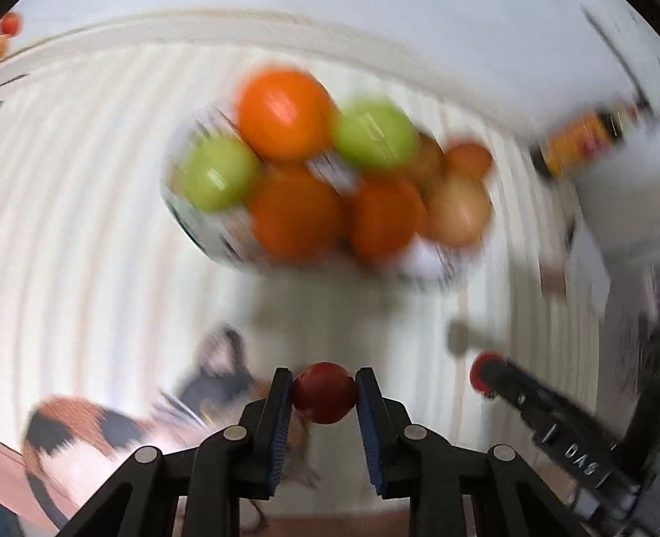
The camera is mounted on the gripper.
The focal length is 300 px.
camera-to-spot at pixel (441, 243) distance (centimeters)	21.2
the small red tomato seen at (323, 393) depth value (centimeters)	10.0
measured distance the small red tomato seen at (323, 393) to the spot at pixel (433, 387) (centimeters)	16.7
